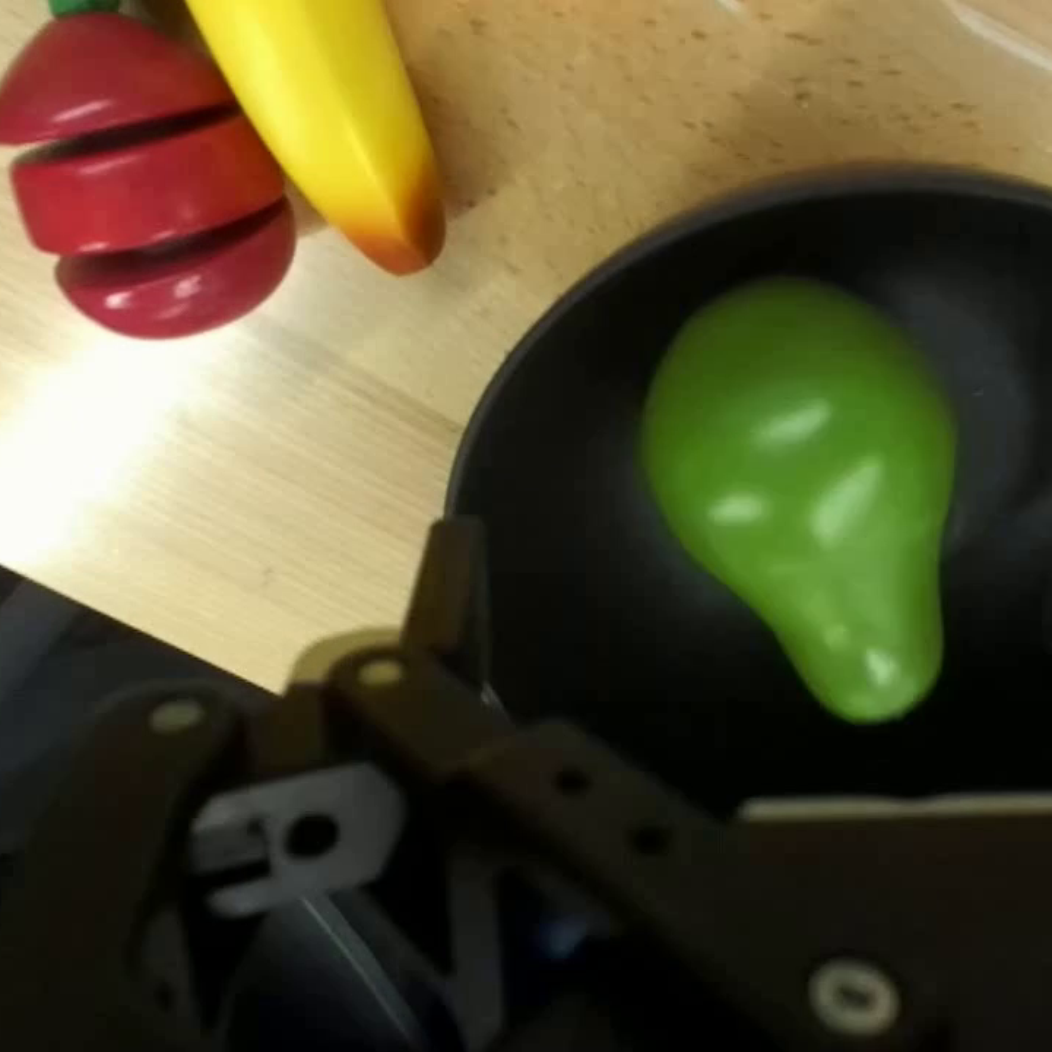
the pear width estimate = 58mm
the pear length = 82mm
